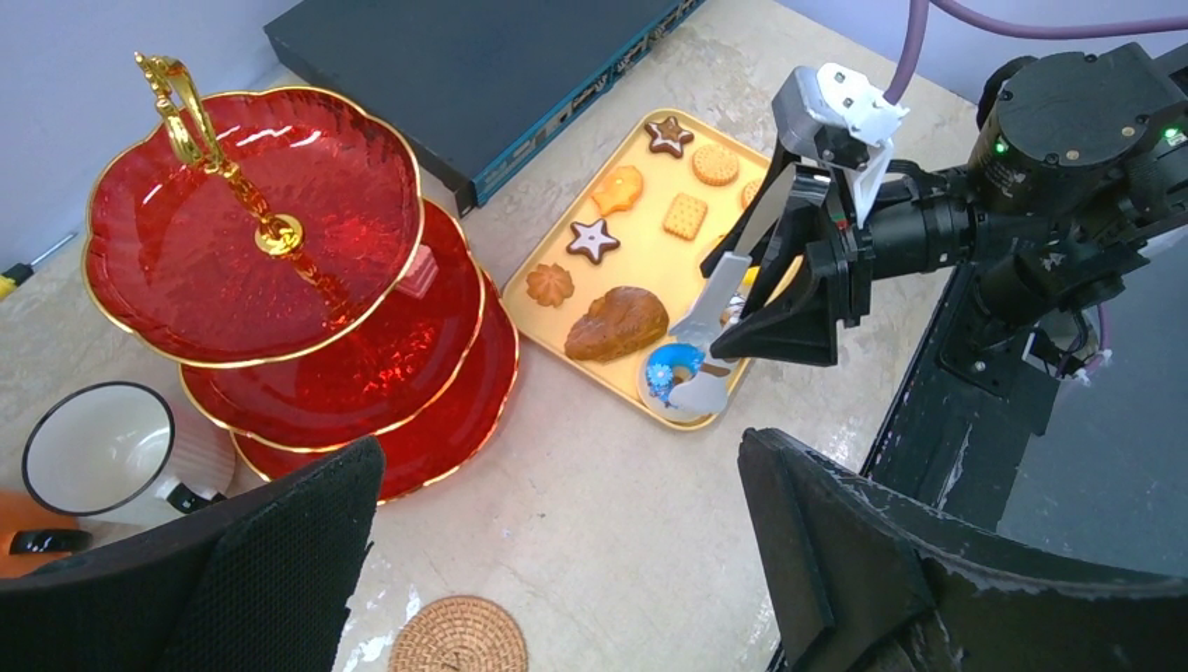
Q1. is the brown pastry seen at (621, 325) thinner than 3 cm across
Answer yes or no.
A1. No.

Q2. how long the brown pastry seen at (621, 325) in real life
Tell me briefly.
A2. around 9.5 cm

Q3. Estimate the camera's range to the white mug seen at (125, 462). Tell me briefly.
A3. I'd estimate 47.0 cm.

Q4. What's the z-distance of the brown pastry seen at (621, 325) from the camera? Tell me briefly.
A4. Looks like 52.9 cm.

